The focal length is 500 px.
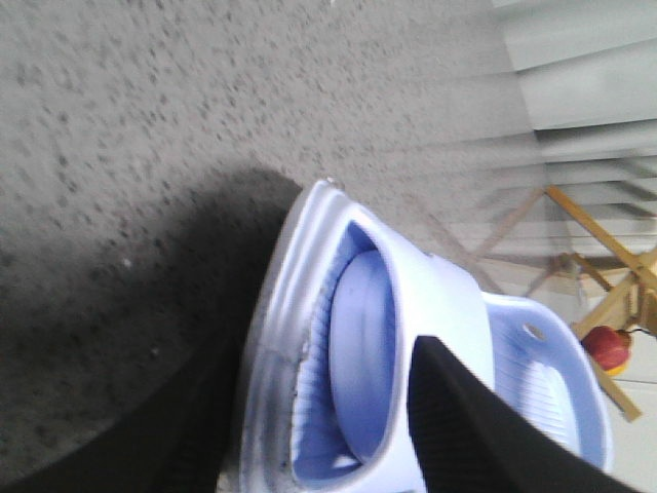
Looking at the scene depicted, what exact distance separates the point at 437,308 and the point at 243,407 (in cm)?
6.9

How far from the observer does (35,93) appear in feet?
0.36

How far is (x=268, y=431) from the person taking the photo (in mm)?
109

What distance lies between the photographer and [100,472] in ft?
0.20

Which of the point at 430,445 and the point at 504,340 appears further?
the point at 504,340

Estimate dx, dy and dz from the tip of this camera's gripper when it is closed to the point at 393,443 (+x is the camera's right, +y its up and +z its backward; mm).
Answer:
(16, -20, -8)

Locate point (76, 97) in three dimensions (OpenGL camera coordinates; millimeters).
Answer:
(-59, 30, -119)

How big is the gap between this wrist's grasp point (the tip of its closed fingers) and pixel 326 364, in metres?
0.04

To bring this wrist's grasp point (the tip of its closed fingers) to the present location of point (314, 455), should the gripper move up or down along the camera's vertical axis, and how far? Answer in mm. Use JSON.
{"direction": "down", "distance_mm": 30}

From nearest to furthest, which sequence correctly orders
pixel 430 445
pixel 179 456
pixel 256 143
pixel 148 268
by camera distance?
pixel 179 456 → pixel 430 445 → pixel 148 268 → pixel 256 143

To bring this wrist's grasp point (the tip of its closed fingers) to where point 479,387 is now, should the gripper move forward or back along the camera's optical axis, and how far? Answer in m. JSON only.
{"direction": "back", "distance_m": 0.025}

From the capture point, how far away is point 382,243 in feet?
0.46

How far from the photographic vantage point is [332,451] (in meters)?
0.15

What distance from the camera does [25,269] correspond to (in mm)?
108

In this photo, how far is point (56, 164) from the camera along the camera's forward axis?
0.376 ft

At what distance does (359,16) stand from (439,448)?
21.7 cm

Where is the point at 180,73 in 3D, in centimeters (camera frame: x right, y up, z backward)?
(-4.3, 4.4, -14.8)

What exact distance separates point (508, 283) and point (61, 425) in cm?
52.9

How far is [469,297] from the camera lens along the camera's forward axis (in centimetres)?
17.7

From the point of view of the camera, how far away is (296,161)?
0.20 metres

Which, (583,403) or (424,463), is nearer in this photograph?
(424,463)

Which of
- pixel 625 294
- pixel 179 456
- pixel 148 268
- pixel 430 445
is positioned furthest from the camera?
pixel 625 294

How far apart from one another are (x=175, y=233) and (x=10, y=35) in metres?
0.06

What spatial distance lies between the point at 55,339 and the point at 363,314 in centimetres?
8.3

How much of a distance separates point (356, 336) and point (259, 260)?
0.05 m

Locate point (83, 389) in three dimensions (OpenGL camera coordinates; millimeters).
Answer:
(-57, -38, -119)

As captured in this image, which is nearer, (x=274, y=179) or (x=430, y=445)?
(x=430, y=445)
